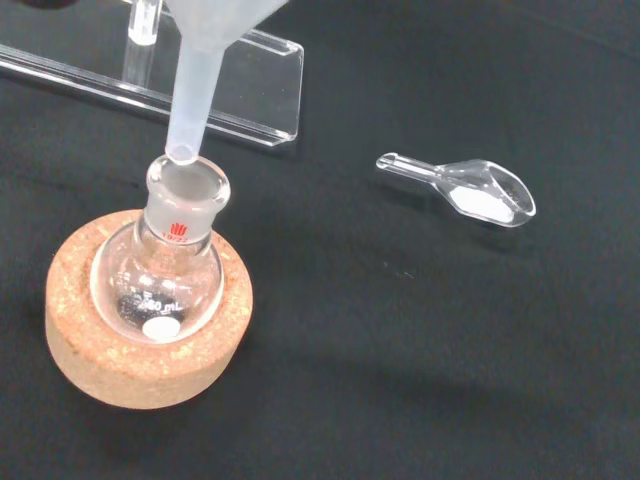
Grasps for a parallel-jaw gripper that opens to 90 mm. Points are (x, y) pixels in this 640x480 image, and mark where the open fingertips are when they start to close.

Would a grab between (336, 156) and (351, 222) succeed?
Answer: No

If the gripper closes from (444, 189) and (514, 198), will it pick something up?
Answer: No

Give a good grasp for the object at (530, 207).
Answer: [[416, 151], [419, 212]]

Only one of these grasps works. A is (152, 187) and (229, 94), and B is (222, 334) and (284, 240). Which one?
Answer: A

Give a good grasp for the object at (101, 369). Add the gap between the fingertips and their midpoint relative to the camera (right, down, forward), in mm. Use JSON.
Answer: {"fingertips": [[120, 119], [238, 157]], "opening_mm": 35, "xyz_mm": [-41, -30, 178]}

